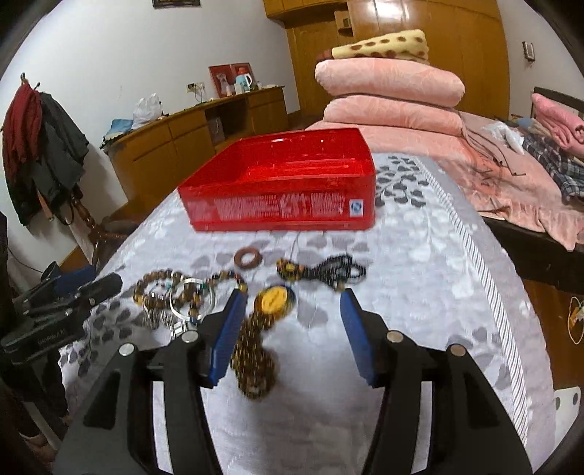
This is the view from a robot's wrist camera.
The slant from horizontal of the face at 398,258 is 0°.
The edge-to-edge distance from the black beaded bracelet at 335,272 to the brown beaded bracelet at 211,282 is 3.2cm.
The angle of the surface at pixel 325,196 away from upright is 0°.
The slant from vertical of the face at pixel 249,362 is 81°.
